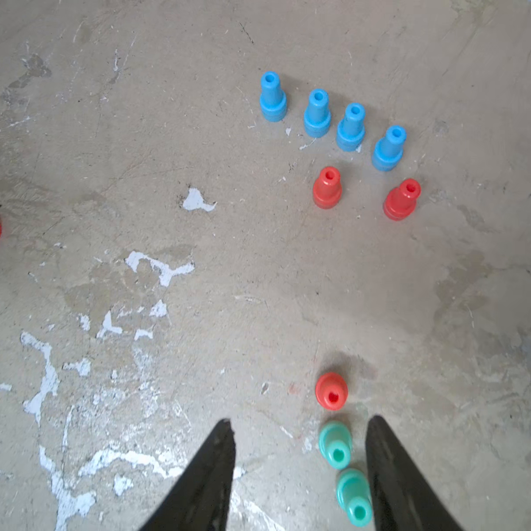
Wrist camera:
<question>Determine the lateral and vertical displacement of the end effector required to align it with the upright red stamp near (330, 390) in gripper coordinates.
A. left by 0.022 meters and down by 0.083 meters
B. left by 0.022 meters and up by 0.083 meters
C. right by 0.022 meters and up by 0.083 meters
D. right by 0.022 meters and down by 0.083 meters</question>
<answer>D</answer>
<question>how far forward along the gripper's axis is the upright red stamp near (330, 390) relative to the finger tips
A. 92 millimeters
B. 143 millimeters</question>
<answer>A</answer>
